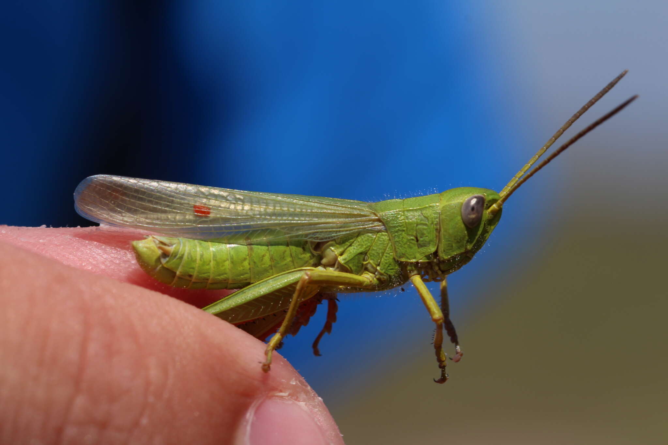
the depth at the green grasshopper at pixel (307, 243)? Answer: About 2.9cm.
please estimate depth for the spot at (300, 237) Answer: About 2.9cm.
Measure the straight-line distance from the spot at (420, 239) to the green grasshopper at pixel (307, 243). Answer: About 0.5cm.
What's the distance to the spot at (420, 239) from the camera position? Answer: About 2.8cm.
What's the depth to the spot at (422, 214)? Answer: About 2.8cm.
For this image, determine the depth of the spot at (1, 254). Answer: About 2.0cm.
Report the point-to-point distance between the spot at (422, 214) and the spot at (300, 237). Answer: About 0.6cm.
